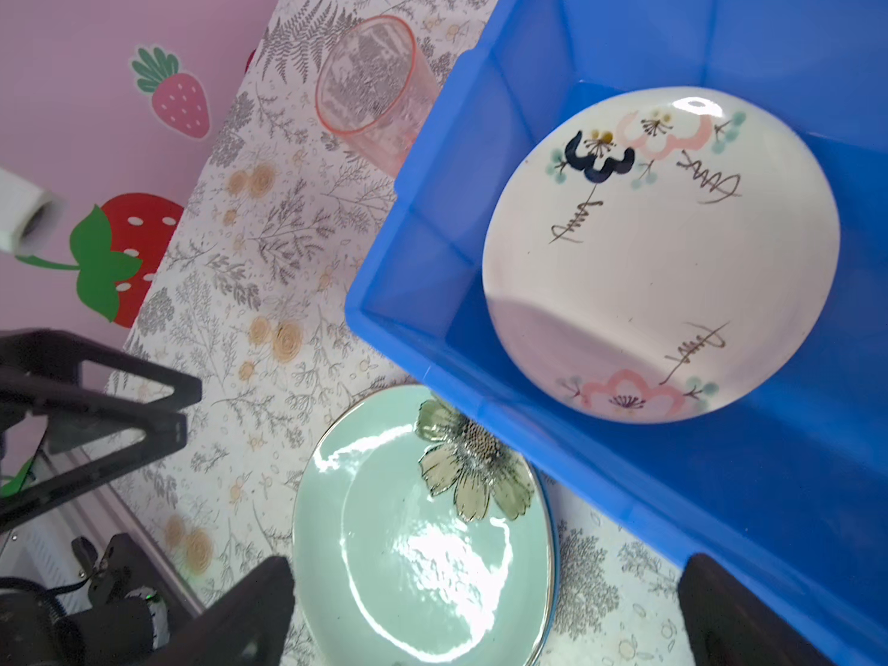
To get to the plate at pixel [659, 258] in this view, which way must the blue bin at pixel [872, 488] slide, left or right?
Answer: left
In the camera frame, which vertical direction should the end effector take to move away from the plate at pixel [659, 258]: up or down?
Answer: down
